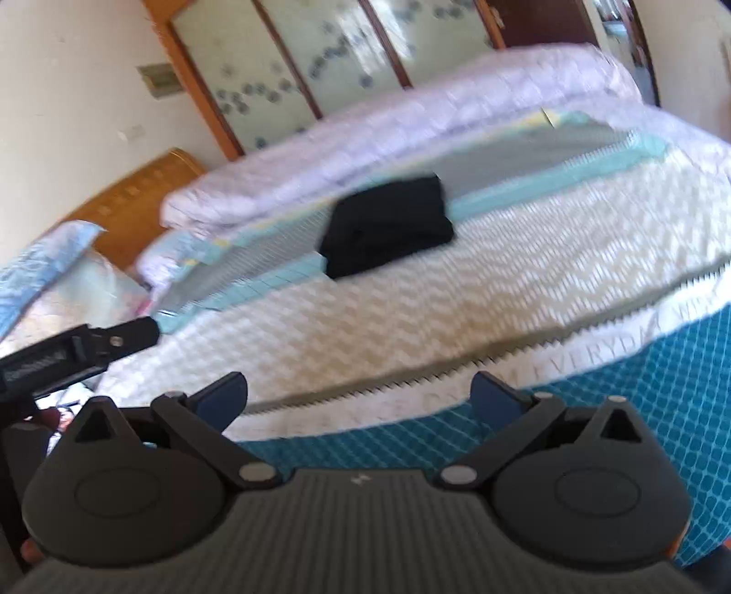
Distance of the surface at 363,249 from the lens? -> About 49.3 centimeters
Depth estimate for the surface at 585,326, please. -> About 27.4 centimeters
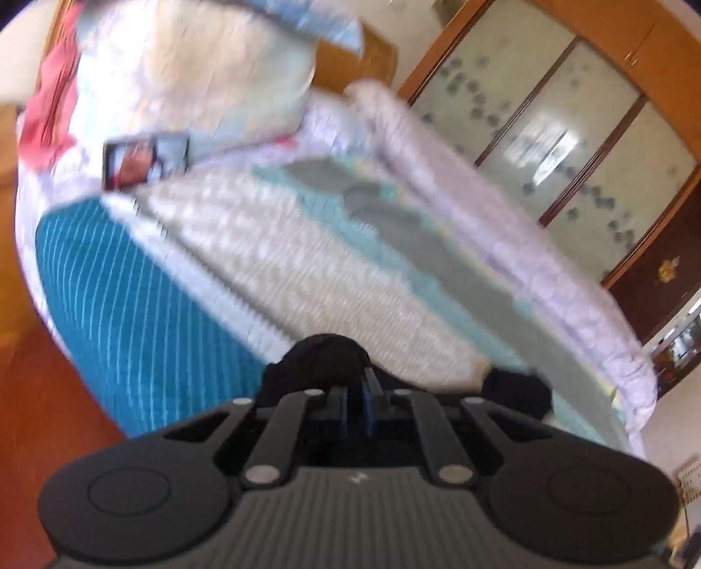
Distance of the surface at 229,308 from the lens? -> About 32.3 centimeters
Depth estimate for the surface at 216,413, please. -> About 8.2 centimeters
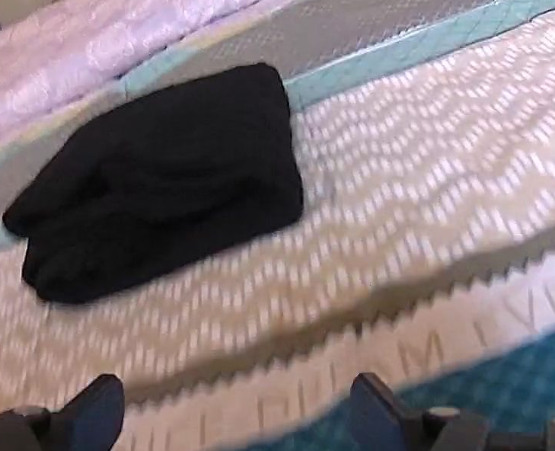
Distance of the surface at 150,315 from the lens? -> About 34.2 centimeters
Depth estimate for the surface at 195,119, please. -> About 44.8 centimeters
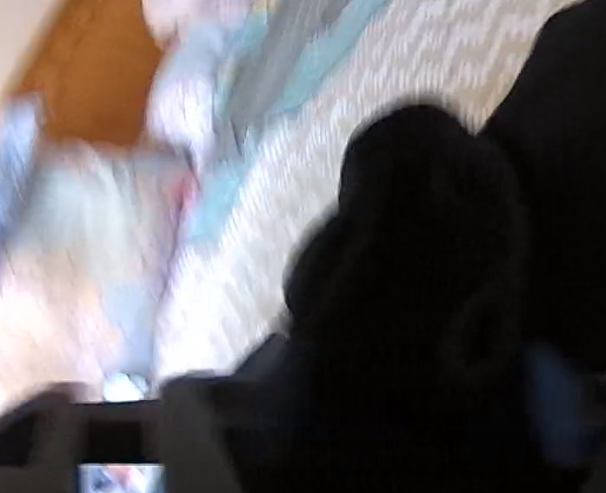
Distance of the surface at 96,273 from the lens? -> About 98.4 centimeters
Depth estimate for the surface at 382,82, please. -> About 43.0 centimeters
